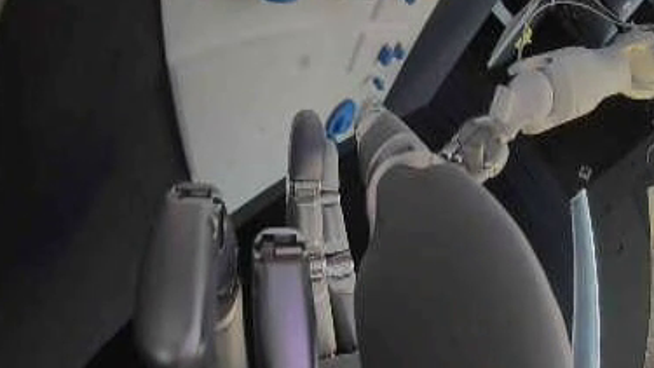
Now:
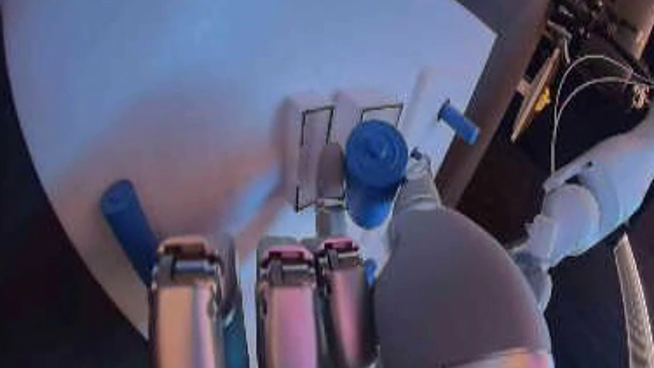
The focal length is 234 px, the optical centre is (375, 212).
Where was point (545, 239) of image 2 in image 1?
[502, 105]
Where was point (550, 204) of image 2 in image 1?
[511, 81]
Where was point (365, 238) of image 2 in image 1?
[351, 59]
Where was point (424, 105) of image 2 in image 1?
out of view
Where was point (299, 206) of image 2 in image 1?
out of view
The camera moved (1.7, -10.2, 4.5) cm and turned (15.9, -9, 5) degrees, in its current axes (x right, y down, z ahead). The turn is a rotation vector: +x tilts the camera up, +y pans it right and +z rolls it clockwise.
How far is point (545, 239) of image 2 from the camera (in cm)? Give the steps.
Same point in image 1: (502, 105)
Lens distortion: too large to triangulate
Depth ≈ 27.7 cm
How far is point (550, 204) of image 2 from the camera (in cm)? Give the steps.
Same point in image 1: (511, 81)
Lens distortion: too large to triangulate
Depth ≈ 28.8 cm
